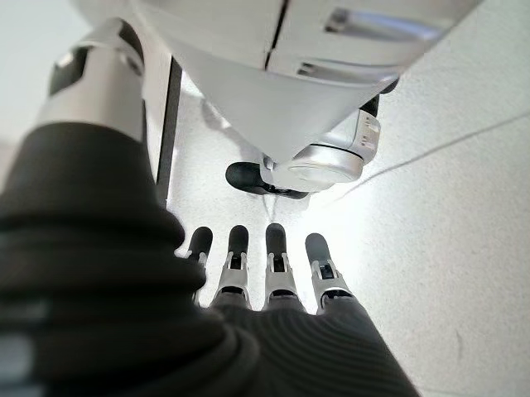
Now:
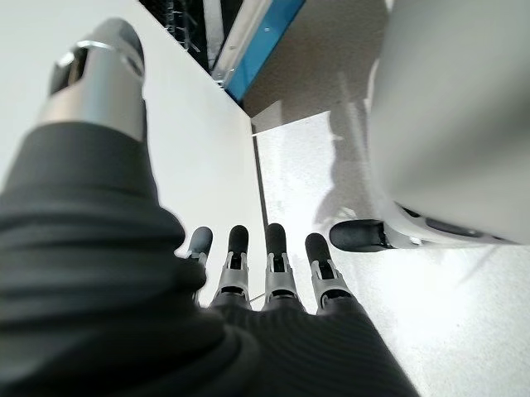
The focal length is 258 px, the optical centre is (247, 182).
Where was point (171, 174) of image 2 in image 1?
[18, 24]
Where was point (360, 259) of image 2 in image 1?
[247, 198]
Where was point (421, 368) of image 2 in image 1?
[261, 291]
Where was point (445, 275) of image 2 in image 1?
[305, 223]
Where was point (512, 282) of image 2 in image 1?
[352, 239]
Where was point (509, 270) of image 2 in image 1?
[353, 229]
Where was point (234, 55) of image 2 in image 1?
out of view
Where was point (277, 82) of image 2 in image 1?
out of view
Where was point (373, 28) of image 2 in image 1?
out of view
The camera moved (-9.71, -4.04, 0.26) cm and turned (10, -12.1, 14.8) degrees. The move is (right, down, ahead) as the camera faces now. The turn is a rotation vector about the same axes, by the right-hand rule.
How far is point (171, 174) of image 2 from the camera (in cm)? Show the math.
In image 1: (18, 24)
Lens distortion: too large to triangulate
Depth ≈ 33.3 cm
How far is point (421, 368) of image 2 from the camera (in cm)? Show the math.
In image 1: (261, 291)
Lens distortion: too large to triangulate
Depth ≈ 44.6 cm
